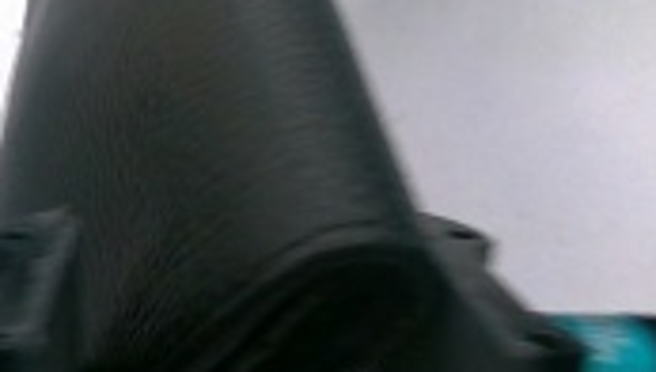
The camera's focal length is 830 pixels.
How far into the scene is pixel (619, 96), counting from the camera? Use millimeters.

approx. 199 millimeters

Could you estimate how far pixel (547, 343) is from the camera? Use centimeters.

approx. 7.6 centimeters

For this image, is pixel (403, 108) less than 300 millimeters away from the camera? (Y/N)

Y

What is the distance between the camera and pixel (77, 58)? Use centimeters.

approx. 15.5 centimeters

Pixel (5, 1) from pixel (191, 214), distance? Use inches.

approx. 8.6 inches

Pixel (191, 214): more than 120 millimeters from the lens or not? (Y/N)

N

